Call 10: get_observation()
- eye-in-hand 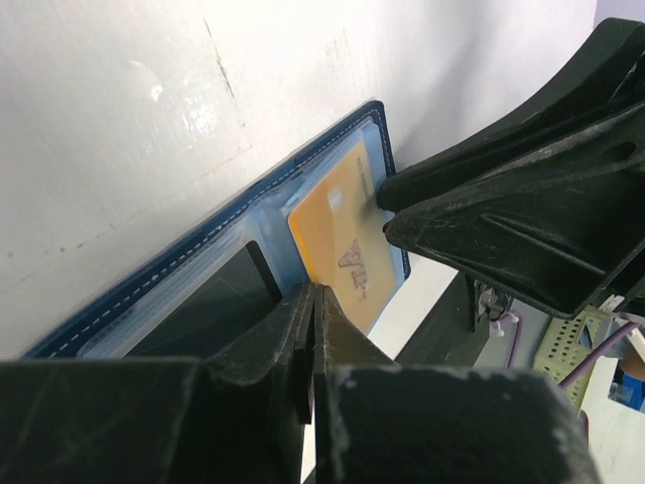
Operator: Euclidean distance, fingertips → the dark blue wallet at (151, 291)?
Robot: 5.9 cm
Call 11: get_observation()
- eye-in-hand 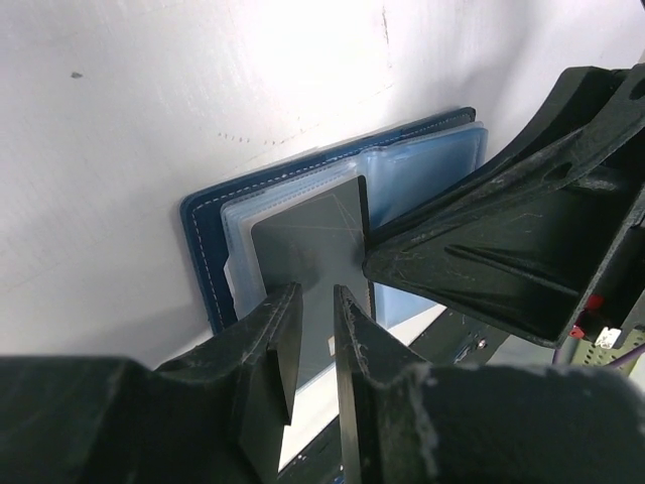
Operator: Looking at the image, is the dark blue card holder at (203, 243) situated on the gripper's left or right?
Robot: Left
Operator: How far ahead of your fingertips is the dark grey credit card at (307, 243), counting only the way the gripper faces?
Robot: 1.6 cm
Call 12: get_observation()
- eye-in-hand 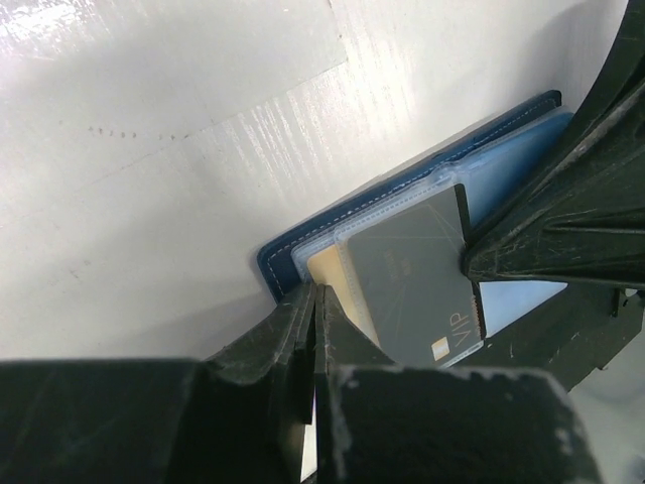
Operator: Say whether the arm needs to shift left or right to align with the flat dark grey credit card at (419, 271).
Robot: Right
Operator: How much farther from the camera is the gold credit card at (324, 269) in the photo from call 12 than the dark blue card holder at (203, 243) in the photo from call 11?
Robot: 2.2 cm
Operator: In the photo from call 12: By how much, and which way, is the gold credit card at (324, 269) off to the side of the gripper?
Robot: Right by 0.3 cm
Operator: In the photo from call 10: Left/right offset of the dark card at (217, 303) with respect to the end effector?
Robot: Left by 3.1 cm
